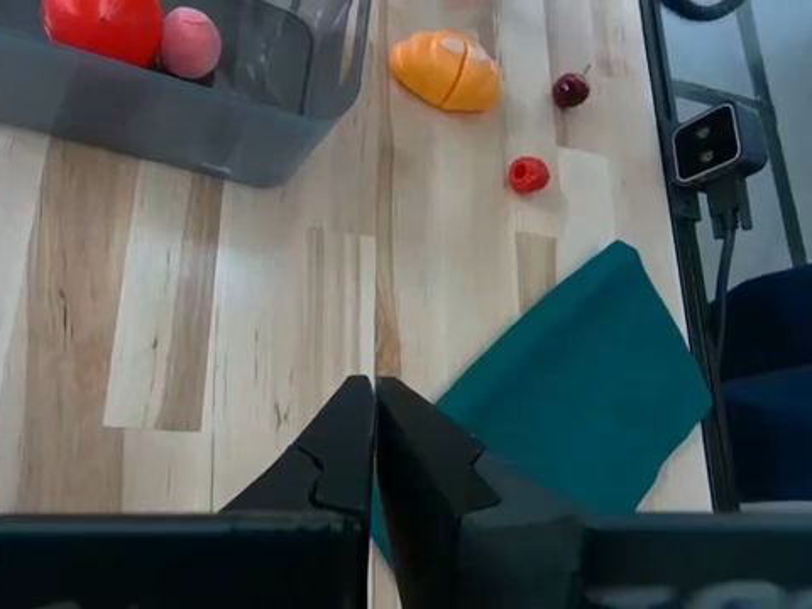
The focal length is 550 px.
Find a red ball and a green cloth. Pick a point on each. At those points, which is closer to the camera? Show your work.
Red ball: at (112, 27), depth ~ 25.4 cm
Green cloth: at (582, 398), depth ~ 32.2 cm
Compare the depths: 25.4 < 32.2
Closer to the camera: red ball
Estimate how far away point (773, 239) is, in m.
1.819
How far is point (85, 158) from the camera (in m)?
0.277
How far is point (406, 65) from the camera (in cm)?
33.8
